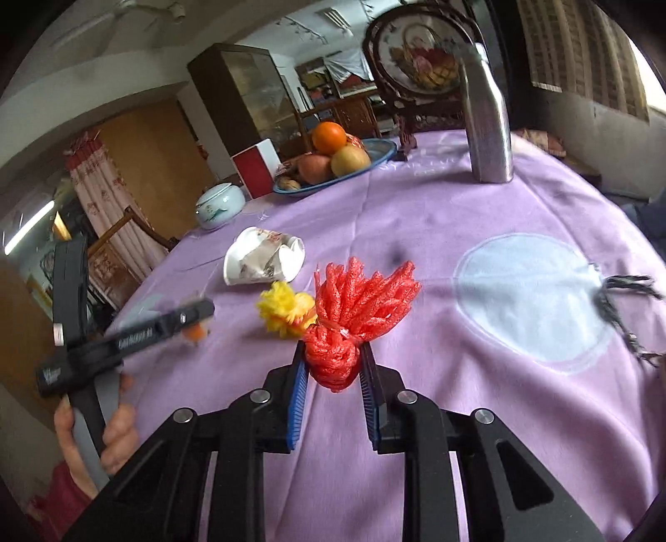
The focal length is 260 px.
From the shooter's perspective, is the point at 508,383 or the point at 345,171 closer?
the point at 508,383

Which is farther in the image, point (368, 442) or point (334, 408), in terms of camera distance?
point (334, 408)

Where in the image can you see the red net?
[354, 309]

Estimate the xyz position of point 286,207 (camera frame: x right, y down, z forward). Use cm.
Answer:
(-9.5, -14.5, 47.1)

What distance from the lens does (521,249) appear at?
200 mm

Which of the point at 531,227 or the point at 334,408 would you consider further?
the point at 531,227

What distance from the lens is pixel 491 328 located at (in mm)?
158

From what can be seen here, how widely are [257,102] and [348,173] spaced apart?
94.69 inches

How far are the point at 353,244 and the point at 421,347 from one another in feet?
0.54

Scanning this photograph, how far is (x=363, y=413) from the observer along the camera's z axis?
0.487ft

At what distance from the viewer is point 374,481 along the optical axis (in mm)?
112

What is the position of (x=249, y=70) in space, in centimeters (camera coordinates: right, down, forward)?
(-90.5, -225.0, 189.4)

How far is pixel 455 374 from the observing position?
14.5 cm

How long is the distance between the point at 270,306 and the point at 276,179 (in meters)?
0.49

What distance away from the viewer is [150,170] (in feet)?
5.30

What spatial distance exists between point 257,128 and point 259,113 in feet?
0.81

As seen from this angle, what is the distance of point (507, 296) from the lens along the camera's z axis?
0.562 ft

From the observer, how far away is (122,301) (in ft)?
2.52
